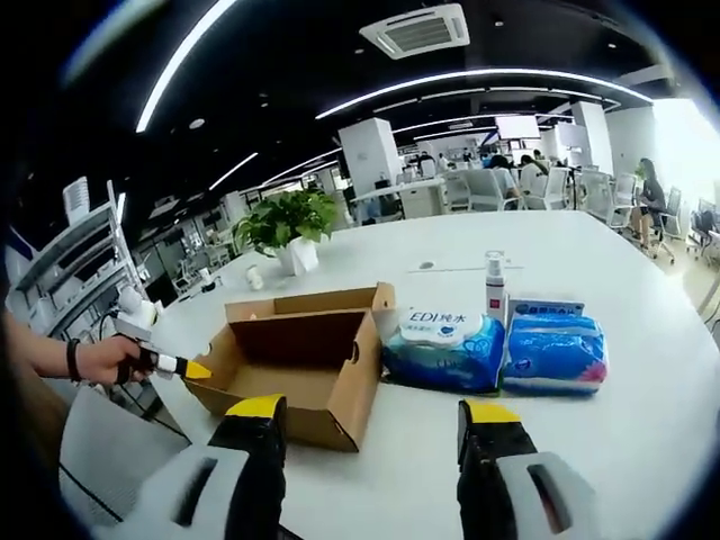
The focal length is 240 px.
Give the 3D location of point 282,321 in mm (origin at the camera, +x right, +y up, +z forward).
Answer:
(-139, -49, 353)

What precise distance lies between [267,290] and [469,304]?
2.122ft

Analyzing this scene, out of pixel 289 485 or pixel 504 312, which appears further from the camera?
pixel 504 312

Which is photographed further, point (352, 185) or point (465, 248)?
point (352, 185)

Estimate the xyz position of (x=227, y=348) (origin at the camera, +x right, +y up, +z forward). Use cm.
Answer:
(-26.5, -10.7, 37.2)

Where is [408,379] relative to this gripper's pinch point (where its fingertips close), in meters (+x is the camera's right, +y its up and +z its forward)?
(0.036, -0.059, 0.160)

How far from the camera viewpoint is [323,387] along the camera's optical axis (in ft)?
1.035

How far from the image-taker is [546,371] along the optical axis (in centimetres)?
19.7

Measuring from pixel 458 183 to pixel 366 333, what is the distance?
9.258 feet

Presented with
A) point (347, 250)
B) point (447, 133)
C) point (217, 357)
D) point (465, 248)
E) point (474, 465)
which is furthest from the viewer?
point (447, 133)

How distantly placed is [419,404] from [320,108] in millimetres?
4856

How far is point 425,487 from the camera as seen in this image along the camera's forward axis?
161mm

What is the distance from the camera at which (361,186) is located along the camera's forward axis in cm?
525.3

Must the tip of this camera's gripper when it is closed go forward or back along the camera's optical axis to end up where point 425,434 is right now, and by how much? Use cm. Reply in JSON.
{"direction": "forward", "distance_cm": 8.9}

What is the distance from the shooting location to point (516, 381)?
218 mm

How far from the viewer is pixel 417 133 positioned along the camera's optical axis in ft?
16.517

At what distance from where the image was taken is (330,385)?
0.317 meters

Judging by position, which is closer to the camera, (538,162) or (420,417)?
(420,417)

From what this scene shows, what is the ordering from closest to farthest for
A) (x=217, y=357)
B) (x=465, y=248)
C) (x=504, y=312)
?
(x=504, y=312) < (x=217, y=357) < (x=465, y=248)

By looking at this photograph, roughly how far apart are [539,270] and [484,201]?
6.929ft

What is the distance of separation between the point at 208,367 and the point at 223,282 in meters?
0.890

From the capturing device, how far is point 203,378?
298 mm

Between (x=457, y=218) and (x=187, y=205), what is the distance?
6.494m

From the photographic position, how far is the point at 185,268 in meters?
4.229

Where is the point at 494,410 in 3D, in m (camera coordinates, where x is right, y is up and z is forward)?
(0.054, -0.053, 0.085)

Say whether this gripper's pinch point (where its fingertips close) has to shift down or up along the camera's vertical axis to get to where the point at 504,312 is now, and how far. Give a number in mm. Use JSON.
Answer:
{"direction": "up", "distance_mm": 24}

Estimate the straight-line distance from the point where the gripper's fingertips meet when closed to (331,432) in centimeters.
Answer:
12.5
